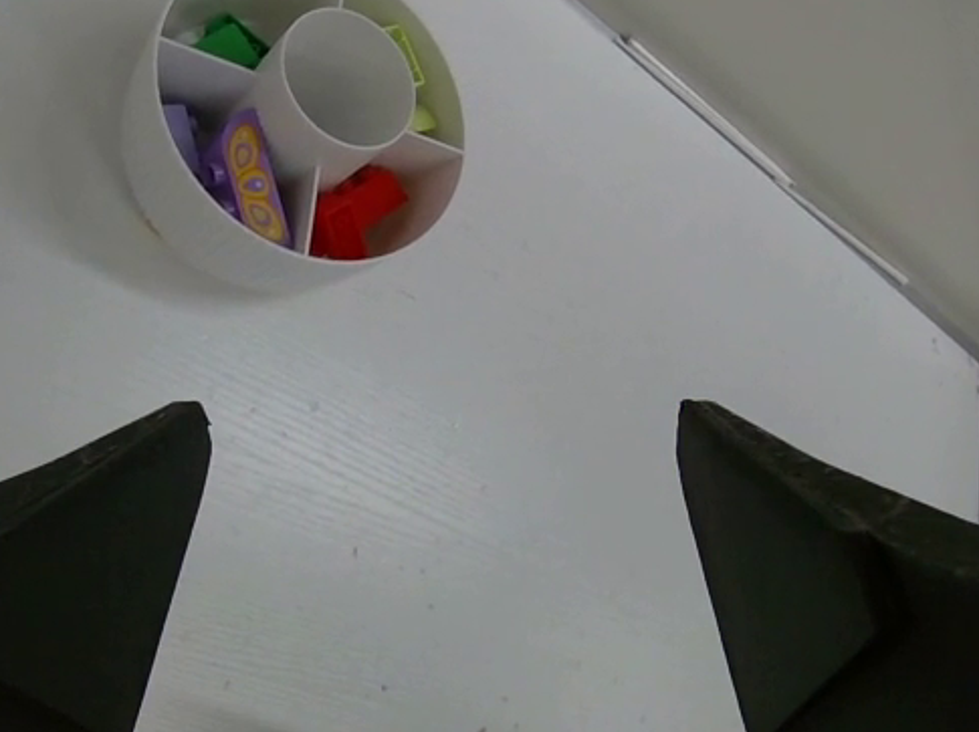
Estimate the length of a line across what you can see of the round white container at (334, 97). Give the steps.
True span ≈ 16.1 cm
Opposite edges: (169, 243), (405, 6)
Span in the image = √((405 - 169)² + (243 - 6)²) = 334 px
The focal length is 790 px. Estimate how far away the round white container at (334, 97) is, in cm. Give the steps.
Depth = focal length × true span / span in the image = 790 × 16.1 / 334 = 38.1 cm
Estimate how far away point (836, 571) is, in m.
0.086
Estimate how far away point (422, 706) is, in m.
0.426
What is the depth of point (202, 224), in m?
0.329
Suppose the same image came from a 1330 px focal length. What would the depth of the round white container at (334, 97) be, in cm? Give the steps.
Depth = focal length × true span / span in the image = 1330 × 16.1 / 334 = 64.1 cm
